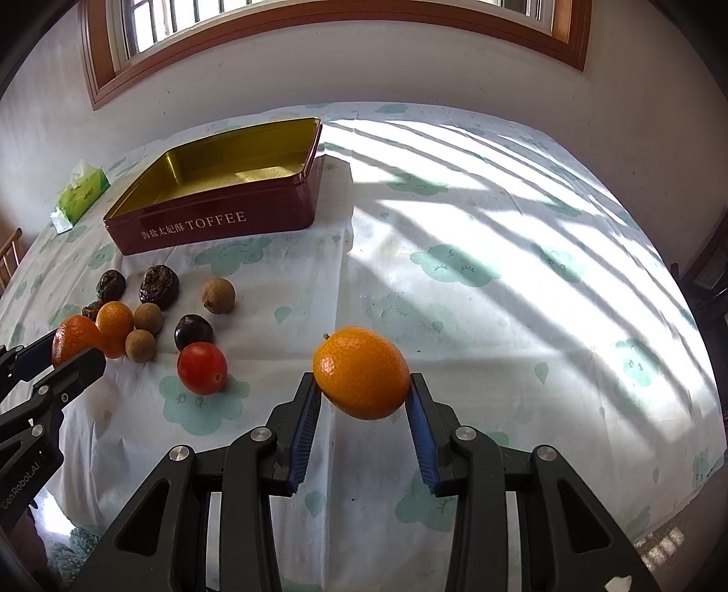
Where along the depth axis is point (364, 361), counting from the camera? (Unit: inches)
about 4.1 inches
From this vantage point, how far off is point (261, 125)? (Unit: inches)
about 11.5 inches
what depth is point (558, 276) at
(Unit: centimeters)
about 19.7 centimeters
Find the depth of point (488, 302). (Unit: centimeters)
about 18.2 centimeters
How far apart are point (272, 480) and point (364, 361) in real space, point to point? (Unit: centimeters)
about 5.5 centimeters
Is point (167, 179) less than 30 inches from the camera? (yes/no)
yes
